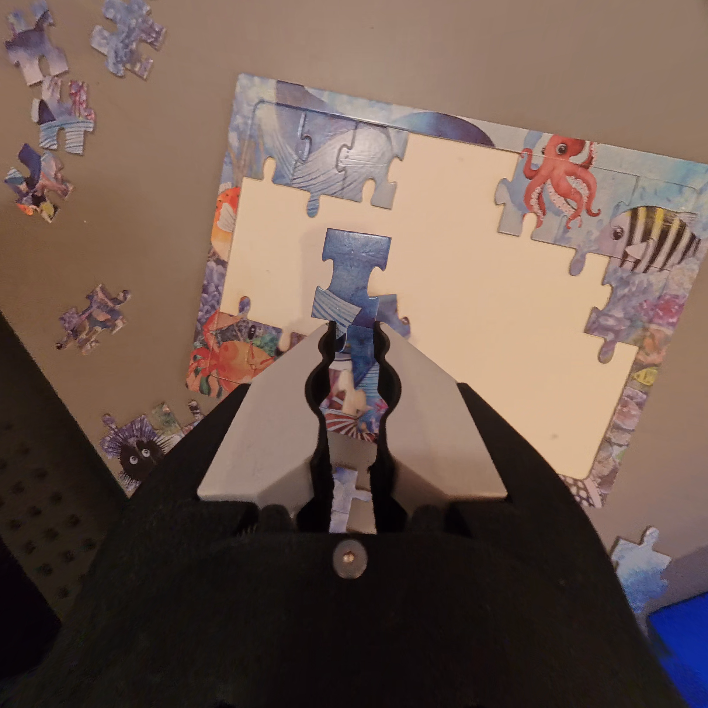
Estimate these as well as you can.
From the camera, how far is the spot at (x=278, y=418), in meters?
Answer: 0.081 m
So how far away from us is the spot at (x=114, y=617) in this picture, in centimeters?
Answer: 4.5 cm
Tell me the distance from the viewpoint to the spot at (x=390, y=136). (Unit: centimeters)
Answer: 18.7 cm
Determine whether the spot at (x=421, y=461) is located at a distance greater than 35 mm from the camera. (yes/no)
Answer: Yes
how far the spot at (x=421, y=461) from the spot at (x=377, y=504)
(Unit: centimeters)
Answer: 16.8 cm
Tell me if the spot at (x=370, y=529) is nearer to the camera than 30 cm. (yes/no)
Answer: Yes
